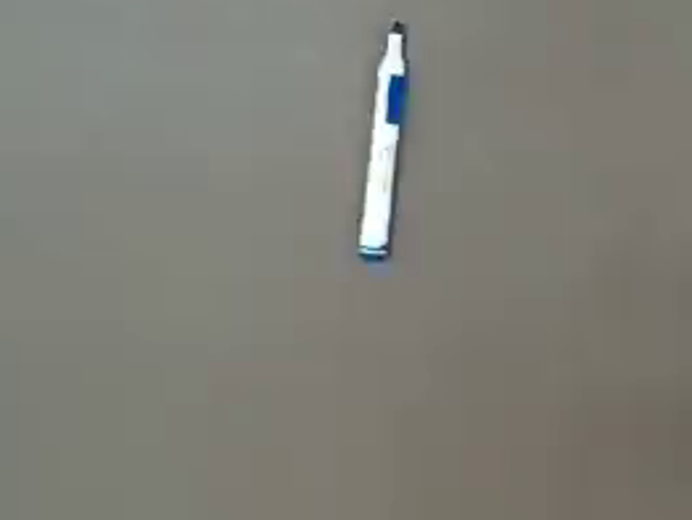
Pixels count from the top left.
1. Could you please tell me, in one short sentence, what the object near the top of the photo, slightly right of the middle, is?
It is a marker pen.
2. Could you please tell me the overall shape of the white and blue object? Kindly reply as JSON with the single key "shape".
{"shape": "long, thin cylinder"}
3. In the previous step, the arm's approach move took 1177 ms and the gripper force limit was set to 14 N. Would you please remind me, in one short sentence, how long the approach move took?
The approach move took 1177 ms.
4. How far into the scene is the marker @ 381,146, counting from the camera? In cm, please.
The depth is 59.0 centimeters.
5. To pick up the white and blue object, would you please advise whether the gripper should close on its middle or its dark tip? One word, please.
Middle
